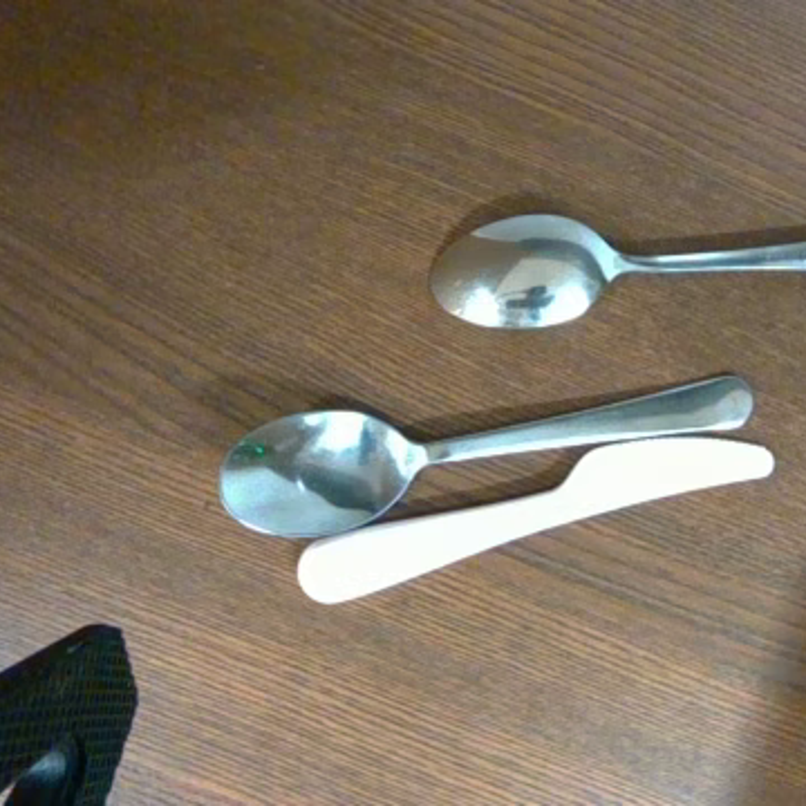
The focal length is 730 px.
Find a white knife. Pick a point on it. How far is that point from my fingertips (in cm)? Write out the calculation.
Where the fingertips would meet: pixel (475, 663), depth ≈ 9.5 cm
White knife: pixel (625, 473), depth ≈ 26.4 cm
Ahead = object depth - fingertip depth = 26.4 - 9.5 = 16.9 cm
Right of the fingertips ≈ 5.3 cm
Down from the fingertips ≈ -0.9 cm
Straight-line distance = √(ahead² + right² + down²) = √(16.9² + 5.3² + (-0.9)²) = 17.7 cm
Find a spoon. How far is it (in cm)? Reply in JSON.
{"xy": [520, 276], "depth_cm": 26.5}
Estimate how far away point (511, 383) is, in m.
0.268
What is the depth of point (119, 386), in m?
0.256
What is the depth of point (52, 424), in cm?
25.2
